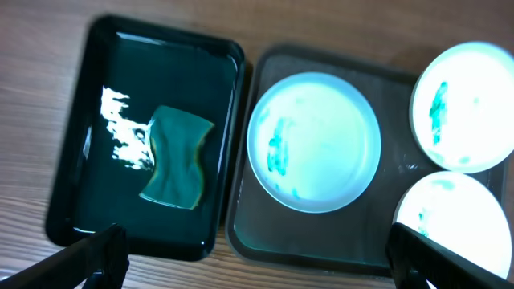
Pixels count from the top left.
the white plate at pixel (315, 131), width approx. 187 millimeters
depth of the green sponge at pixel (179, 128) approx. 316 millimeters
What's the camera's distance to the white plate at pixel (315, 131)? approx. 371 millimeters
